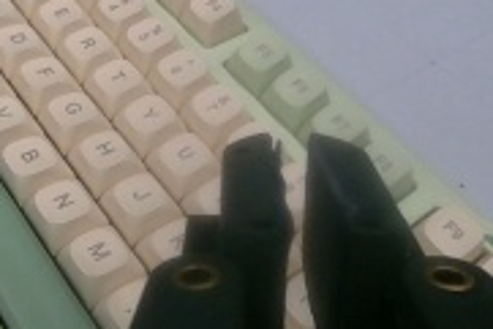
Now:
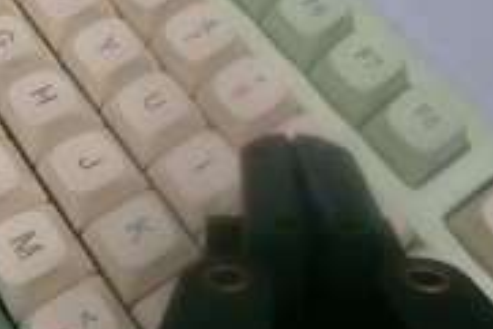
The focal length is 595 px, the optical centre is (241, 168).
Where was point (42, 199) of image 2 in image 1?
[105, 222]
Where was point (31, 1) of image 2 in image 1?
[91, 82]
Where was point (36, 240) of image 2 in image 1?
[106, 248]
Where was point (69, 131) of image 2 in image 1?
[124, 174]
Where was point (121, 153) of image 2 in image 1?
[162, 190]
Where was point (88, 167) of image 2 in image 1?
[140, 198]
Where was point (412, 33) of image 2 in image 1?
[376, 108]
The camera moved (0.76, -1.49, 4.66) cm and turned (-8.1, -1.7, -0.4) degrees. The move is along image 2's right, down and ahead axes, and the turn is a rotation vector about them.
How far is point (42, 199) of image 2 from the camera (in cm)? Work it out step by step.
In image 1: (105, 222)
Lens distortion: small
Without the rotation = (105, 222) rotated by (8.1, 1.7, 0.4) degrees = (124, 137)
Disparity in x = 124 - 42 = 82 px
Pixels from centre = 124 - 241 = -117 px
Depth = (focal length * move right - pixels from centre * move ahead) / disparity = (595 * 0.76 - (-117) * 4.66) / 82 = (452.2 - (-545.22)) / 82 = 997.42 / 82 = 12.2 cm
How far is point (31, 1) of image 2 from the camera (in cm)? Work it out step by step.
In image 1: (91, 82)
Lens distortion: small
Without the rotation = (91, 82) rotated by (8.1, 1.7, 0.4) degrees = (106, -6)
Disparity in x = 106 - 31 = 75 px
Pixels from centre = 106 - 241 = -135 px
Depth = (focal length * move right - pixels from centre * move ahead) / disparity = (595 * 0.76 - (-135) * 4.66) / 75 = (452.2 - (-629.1)) / 75 = 1081.3 / 75 = 14.4 cm
